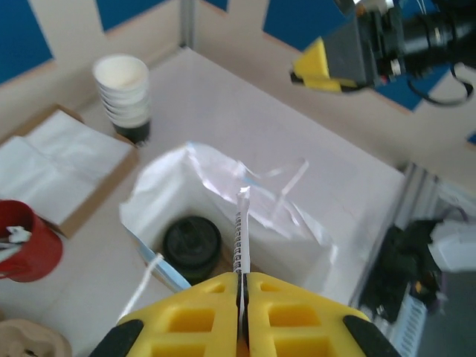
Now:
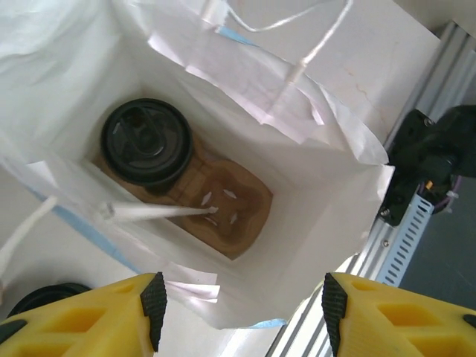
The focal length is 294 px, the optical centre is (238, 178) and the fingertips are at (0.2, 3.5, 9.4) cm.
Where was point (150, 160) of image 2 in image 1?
[193, 255]
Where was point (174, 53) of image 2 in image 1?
[216, 189]
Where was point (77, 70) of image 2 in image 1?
[161, 198]
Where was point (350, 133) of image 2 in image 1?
[313, 229]
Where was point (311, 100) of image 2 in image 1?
[290, 212]
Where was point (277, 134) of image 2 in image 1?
[276, 235]
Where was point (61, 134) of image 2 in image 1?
[142, 235]
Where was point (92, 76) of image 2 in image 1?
[167, 201]
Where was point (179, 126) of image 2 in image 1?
[214, 233]
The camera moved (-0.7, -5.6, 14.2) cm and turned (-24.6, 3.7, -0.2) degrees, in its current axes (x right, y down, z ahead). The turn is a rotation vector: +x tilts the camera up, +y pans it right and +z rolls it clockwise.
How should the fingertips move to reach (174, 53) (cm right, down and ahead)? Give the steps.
Same point in image 1: (216, 189)
Lens distortion: small
Without the rotation = (216, 189) rotated by (24.6, -3.7, 0.2) degrees = (194, 56)
Disparity in x = 194 - 174 = 20 px
Pixels from centre = 194 - 238 = -44 px
Depth = (focal length * move right - pixels from centre * move ahead) / disparity = (294 * (-0.7) - (-44) * 14.2) / 20 = (-205.8 - (-624.8)) / 20 = 419 / 20 = 20.9 cm
Right of the camera = (x - centre x) * depth / focal length = (174 - 238) * 20.9 / 294 = -4.5 cm
Down from the camera = (y - centre y) * depth / focal length = (53 - 178) * 20.9 / 294 = -8.9 cm
From the fingertips = (right, down, depth) - fingertips = (-4.5, -8.9, 20.9) - (0.2, 3.5, 9.4) = (-4.7, -12.4, 11.5) cm
Is that point where the fingertips would close? no
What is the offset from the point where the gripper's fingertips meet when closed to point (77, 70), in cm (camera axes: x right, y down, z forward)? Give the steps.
Same point in image 1: (161, 198)
Lens distortion: small
Without the rotation = (161, 198) rotated by (24.6, -3.7, 0.2) degrees = (134, 66)
Disparity in x = 134 - 77 = 57 px
Pixels from centre = 134 - 238 = -104 px
Depth = (focal length * move right - pixels from centre * move ahead) / disparity = (294 * (-0.7) - (-104) * 14.2) / 57 = (-205.8 - (-1476.8)) / 57 = 1271 / 57 = 22.3 cm
Right of the camera ≈ -12.4 cm
Down from the camera ≈ -8.3 cm
From the fingertips = (right, down, depth) - fingertips = (-12.4, -8.3, 22.3) - (0.2, 3.5, 9.4) = (-12.6, -11.8, 12.9) cm
Is that point where the fingertips would close? no
